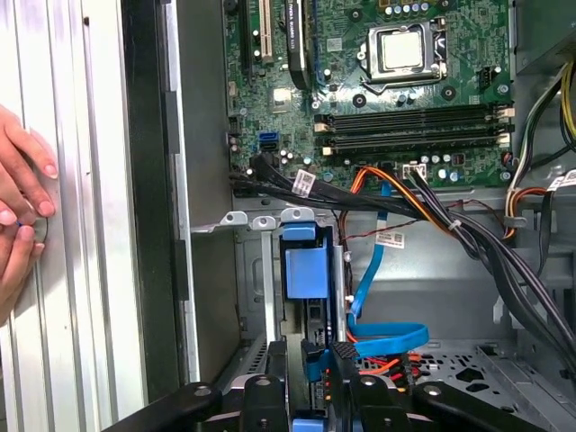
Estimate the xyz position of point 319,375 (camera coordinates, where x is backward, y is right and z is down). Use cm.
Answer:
(-18.4, 1.7, 8.0)

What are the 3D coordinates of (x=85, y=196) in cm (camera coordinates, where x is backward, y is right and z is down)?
(-38.3, -21.7, -2.7)

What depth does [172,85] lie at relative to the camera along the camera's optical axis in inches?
7.25

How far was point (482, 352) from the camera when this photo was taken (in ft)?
0.991

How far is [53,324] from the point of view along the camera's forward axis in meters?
0.394

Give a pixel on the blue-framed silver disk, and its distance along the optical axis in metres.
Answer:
(304, 270), 0.189 metres

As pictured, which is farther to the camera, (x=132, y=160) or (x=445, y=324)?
(x=445, y=324)

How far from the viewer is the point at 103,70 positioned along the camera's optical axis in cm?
37.5

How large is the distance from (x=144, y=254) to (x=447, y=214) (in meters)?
0.205

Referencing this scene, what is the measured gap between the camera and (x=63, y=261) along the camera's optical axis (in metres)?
0.390

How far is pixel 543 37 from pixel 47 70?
0.470 m

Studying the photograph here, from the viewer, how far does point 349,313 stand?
26.1cm

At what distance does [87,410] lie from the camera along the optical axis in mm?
390

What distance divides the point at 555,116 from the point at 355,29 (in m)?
0.186

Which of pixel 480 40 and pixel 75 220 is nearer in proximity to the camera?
pixel 480 40

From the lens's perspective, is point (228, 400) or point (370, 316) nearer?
point (228, 400)

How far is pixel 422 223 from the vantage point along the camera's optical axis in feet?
1.091

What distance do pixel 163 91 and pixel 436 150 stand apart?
0.226m
